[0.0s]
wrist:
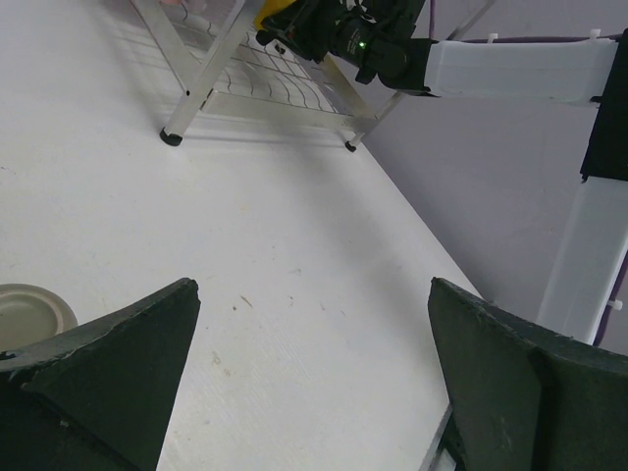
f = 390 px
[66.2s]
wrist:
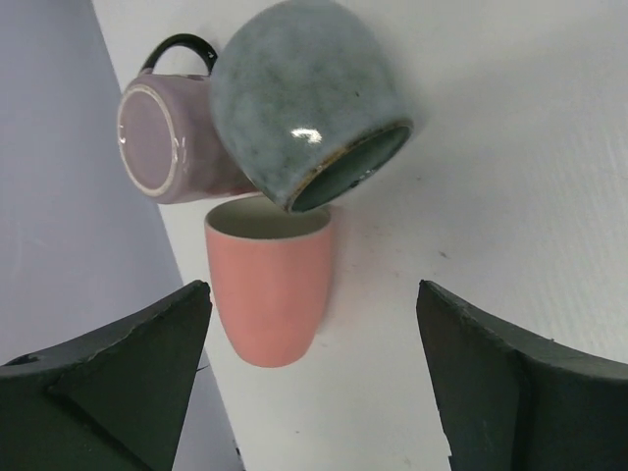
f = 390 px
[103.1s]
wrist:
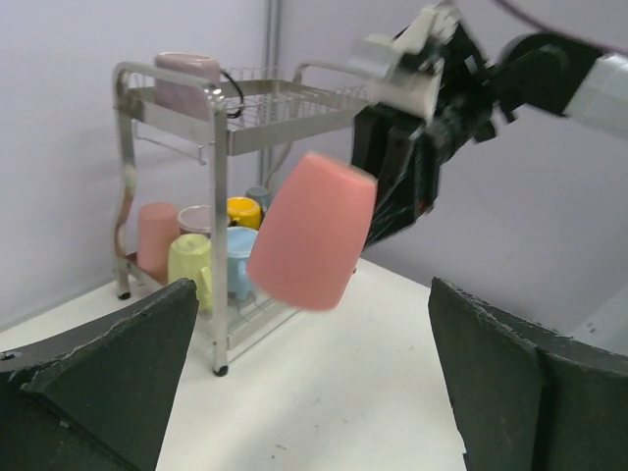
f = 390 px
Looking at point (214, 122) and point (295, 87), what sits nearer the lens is point (214, 122).
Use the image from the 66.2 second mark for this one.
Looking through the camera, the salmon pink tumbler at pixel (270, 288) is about 8.9 inches away.
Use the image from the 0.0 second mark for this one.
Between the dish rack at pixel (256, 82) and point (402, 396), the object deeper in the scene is the dish rack at pixel (256, 82).
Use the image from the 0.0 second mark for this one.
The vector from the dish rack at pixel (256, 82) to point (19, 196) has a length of 17.2 inches.
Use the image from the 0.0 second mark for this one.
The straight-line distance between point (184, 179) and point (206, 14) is 10.5 inches.
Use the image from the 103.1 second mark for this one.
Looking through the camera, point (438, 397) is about 23.3 inches away.
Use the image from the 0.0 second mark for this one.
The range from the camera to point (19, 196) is 11.1 inches.
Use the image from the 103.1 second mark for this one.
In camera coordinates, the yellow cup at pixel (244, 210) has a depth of 30.7 inches.
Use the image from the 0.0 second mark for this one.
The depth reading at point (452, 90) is 17.4 inches.
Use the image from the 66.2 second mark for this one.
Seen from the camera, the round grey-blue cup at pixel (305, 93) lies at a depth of 6.2 inches.
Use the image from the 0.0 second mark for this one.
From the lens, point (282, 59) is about 30.2 inches away.
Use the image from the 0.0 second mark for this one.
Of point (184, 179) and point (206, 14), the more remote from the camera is point (206, 14).
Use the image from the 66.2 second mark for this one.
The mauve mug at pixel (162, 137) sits 9.2 inches from the camera.
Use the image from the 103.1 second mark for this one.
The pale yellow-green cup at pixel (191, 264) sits 23.5 inches from the camera.
